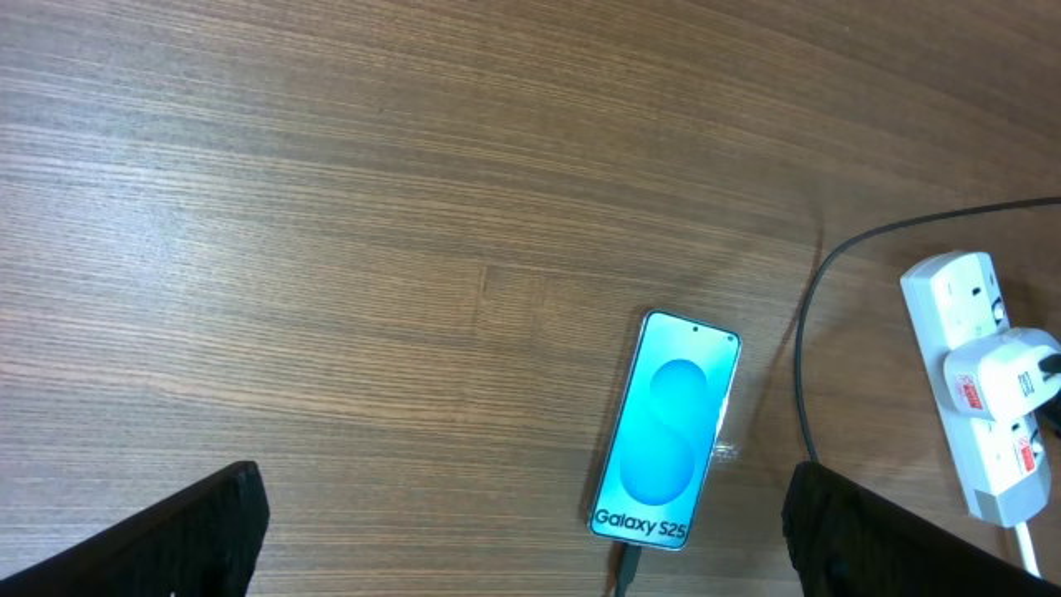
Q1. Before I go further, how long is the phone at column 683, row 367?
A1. about 14.4 cm

